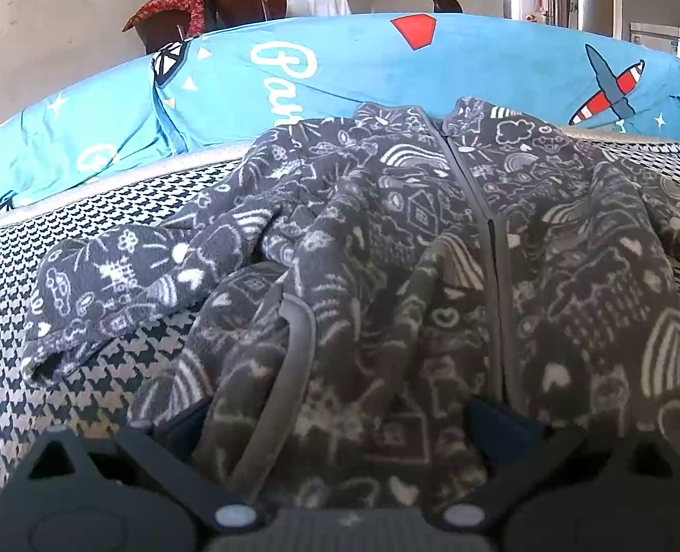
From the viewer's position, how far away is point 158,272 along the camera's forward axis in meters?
0.24

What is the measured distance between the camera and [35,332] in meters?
0.20

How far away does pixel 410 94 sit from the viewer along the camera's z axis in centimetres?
44.3

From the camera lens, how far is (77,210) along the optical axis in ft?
1.36

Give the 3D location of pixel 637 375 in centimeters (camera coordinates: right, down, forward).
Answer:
(10.4, 3.2, 10.3)

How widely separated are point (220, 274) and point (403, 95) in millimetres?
349

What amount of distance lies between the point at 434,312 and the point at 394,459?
0.07m

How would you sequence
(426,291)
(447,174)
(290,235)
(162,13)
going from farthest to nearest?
(162,13), (447,174), (290,235), (426,291)

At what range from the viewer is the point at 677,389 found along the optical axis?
0.10m

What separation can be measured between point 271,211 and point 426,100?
0.31 m

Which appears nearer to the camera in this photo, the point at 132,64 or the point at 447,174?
the point at 447,174

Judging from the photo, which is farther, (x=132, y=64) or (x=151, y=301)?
(x=132, y=64)

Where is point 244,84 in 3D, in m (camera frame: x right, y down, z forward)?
(-0.120, -0.243, 0.435)

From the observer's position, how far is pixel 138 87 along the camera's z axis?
0.43m

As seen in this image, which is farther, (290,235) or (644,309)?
(290,235)

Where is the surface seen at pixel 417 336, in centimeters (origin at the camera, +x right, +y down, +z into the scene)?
(3.0, 2.4, 14.8)

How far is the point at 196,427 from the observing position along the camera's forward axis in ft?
0.34

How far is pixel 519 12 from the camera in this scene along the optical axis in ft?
9.71

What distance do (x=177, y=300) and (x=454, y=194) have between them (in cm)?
21.7

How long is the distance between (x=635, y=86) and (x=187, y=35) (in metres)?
1.60

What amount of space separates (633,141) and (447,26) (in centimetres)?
31.5

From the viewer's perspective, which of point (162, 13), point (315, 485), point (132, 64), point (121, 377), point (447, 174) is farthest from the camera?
point (162, 13)

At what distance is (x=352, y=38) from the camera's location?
42.0cm
